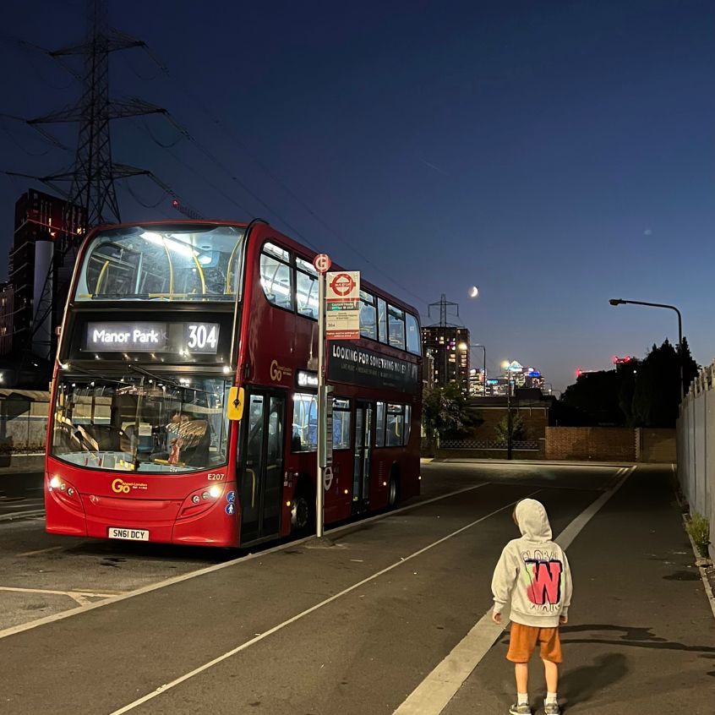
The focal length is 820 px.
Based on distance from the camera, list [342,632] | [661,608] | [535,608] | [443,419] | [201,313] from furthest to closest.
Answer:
[443,419] → [201,313] → [661,608] → [342,632] → [535,608]

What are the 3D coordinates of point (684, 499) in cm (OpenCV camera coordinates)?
(885, 385, 2222)

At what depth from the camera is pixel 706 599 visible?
9461mm

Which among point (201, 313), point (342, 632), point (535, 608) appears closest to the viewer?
point (535, 608)

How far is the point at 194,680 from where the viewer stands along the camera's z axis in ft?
19.8

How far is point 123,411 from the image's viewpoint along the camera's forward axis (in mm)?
11211

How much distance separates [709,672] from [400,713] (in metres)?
2.68

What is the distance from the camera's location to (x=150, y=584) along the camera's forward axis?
9.99 m

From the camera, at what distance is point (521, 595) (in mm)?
5203

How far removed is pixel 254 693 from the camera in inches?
227

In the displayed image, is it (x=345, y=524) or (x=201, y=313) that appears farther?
(x=345, y=524)

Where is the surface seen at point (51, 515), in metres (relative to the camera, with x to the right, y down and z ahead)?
(-4.22, 2.18, 11.37)

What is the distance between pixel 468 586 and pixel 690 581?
3014mm

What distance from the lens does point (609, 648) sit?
7188 millimetres

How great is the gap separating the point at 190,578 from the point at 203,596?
1019mm

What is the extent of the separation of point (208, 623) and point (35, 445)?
30.9m

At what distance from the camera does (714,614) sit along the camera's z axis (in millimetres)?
8562

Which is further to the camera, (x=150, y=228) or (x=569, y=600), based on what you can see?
(x=150, y=228)

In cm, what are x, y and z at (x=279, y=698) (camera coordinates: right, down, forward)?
(-54, 236, 568)

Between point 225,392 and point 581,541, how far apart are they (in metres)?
7.28

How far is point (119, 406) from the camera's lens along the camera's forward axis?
11250mm

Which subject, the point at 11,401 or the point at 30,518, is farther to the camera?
the point at 11,401

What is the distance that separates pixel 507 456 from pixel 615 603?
48.3 m
